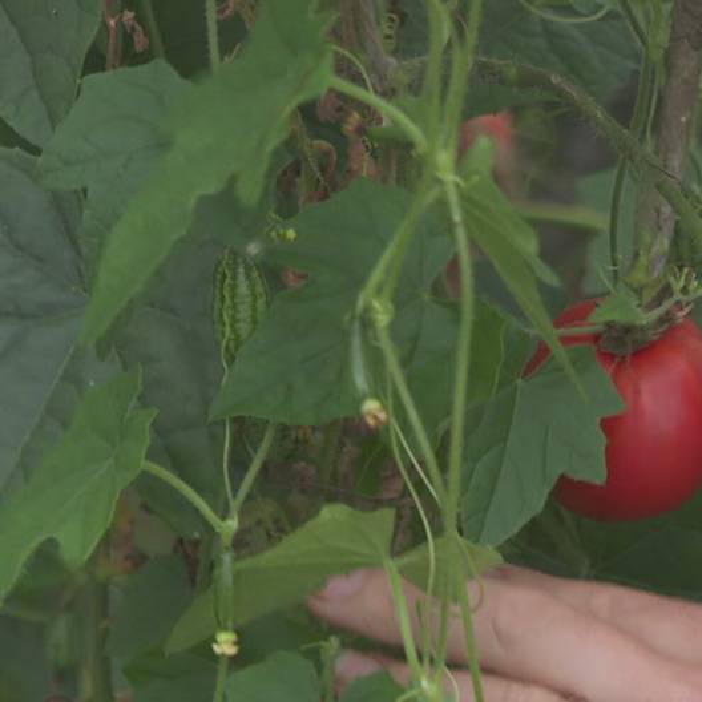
Operator: How far off is the overlapping leaf near (218,137) from the red tomato near (653,423)? Use millimeters. No need to be exact. Tell me briefly.
Robot: Close to 157 mm.
Operator: How far is the red tomato near (653,423) from me, looking through this camera? Use millimeters. No need to be exact. Tell me briefly.
Robot: 612 mm or so.
